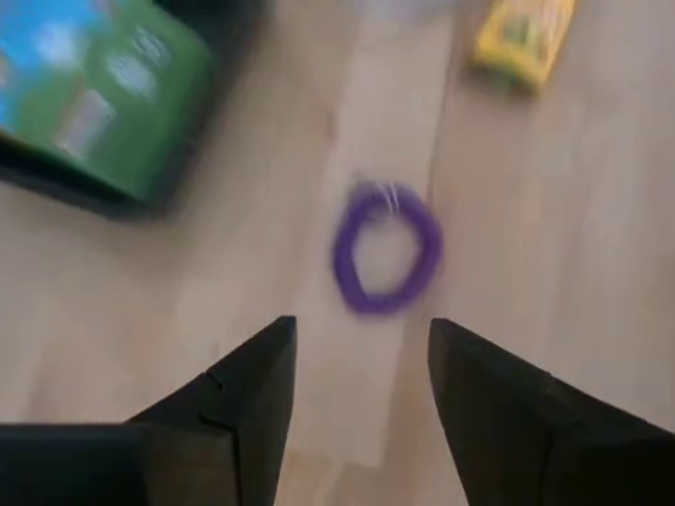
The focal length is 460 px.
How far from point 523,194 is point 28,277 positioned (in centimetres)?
21.7

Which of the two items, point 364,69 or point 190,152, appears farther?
point 364,69

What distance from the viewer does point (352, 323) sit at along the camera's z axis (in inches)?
7.45

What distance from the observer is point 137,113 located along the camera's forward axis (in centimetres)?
17.1

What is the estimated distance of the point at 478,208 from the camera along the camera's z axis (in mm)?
205

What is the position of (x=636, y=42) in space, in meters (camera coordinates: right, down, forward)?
(0.151, -0.106, 0.232)

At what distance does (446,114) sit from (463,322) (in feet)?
0.319

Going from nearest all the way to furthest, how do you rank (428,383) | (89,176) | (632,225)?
(89,176) → (428,383) → (632,225)

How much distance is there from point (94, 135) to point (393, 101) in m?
0.129

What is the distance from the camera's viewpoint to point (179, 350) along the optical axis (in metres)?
0.183

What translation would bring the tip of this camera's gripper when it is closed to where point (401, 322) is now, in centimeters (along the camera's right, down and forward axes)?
(1.8, 1.0, 8.1)

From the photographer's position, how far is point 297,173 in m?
0.204

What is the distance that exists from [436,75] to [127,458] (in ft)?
0.727

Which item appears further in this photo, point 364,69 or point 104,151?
point 364,69

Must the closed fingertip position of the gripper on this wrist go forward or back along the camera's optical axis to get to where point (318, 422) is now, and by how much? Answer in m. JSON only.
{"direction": "forward", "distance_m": 0.069}

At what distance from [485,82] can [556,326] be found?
119 mm

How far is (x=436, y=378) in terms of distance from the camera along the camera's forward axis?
0.328 feet

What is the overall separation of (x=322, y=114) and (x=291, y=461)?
0.150m

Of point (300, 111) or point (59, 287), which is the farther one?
point (300, 111)

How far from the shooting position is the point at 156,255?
19.2cm

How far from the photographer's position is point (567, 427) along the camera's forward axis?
0.193 feet

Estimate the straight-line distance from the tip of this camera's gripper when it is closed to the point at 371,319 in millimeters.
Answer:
81

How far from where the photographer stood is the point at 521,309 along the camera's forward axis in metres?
0.194

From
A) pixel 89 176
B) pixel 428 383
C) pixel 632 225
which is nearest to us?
pixel 89 176

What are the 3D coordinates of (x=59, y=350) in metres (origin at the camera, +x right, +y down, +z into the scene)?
(-0.112, 0.039, 0.180)

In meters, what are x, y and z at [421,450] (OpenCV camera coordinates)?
(0.033, 0.077, 0.178)

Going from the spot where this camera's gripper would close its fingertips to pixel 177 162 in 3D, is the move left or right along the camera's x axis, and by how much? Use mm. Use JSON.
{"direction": "left", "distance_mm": 65}
